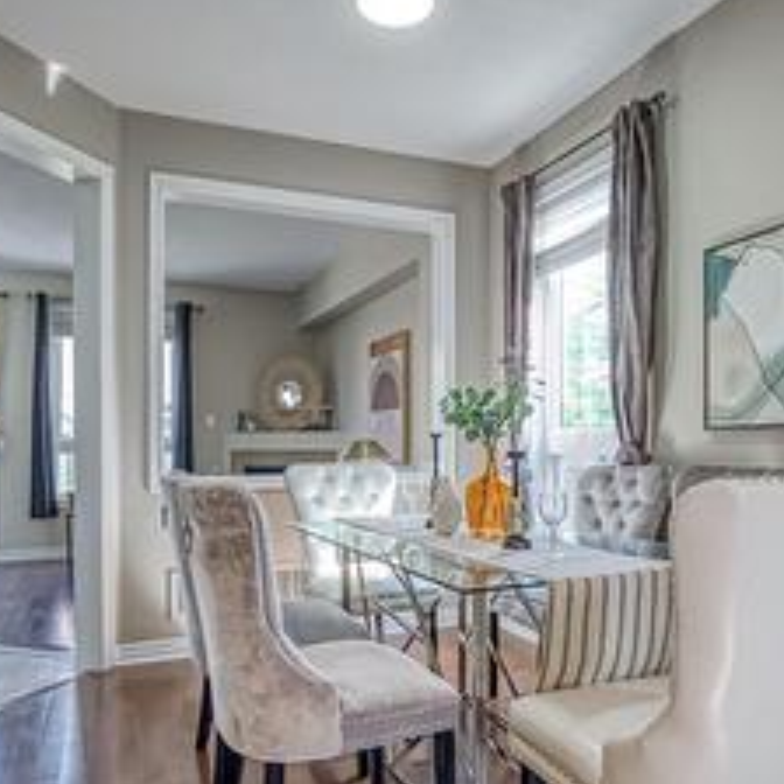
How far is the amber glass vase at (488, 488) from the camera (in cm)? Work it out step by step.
Opposite edges: (488, 446), (488, 541)
Actual size ~ 33.1 cm
Size in pixels = 541 - 446 = 95 px
Focal length ~ 790 px
Distance from the camera = focal length * actual size / size in pixels = 790 * 33.1 / 95 = 275.3 cm
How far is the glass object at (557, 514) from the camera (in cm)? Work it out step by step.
Opposite edges: (551, 476), (551, 544)
Actual size ~ 20.9 cm
Size in pixels = 544 - 476 = 68 px
Distance from the camera = focal length * actual size / size in pixels = 790 * 20.9 / 68 = 242.8 cm
